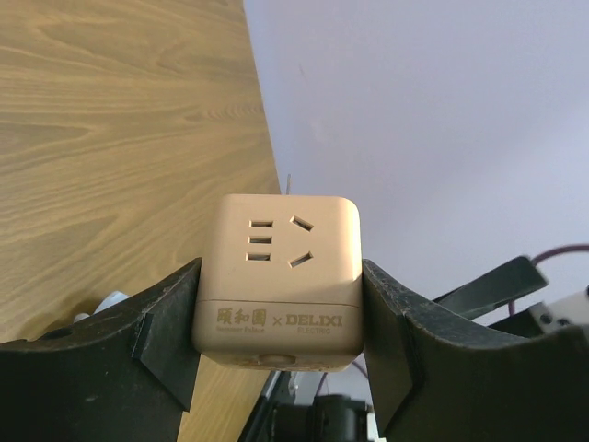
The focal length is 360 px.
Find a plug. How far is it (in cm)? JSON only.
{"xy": [279, 308], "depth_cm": 11.6}
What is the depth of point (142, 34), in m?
0.360
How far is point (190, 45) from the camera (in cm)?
45.0
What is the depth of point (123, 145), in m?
0.323
